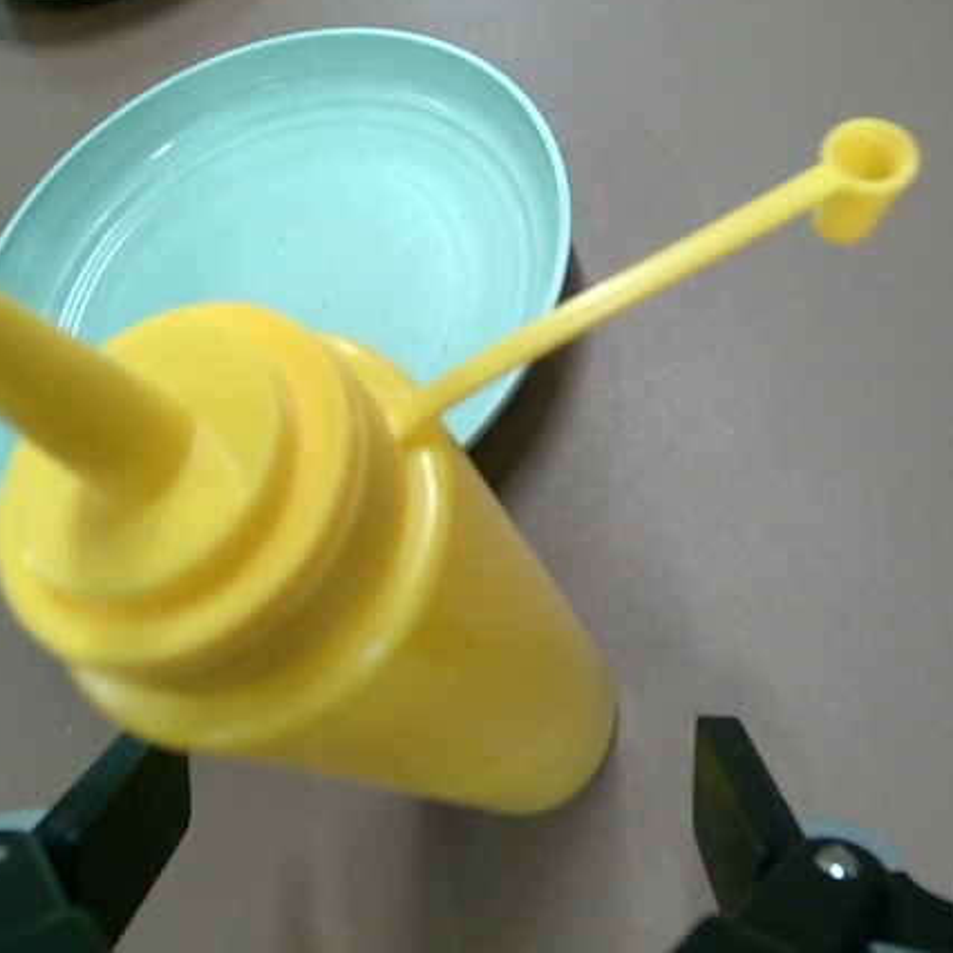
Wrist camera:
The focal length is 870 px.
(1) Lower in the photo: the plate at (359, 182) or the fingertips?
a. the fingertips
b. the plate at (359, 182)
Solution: a
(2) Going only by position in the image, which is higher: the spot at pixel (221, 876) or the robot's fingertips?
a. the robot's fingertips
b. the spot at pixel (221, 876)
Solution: a
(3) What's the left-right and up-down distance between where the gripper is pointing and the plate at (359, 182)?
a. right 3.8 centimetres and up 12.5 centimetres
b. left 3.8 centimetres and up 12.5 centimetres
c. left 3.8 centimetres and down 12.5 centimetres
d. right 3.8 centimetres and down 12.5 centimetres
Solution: b
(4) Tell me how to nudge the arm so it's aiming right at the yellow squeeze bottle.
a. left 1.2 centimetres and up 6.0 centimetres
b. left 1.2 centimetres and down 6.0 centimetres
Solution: a
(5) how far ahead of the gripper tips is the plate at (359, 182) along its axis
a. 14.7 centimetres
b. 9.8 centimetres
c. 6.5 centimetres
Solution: a
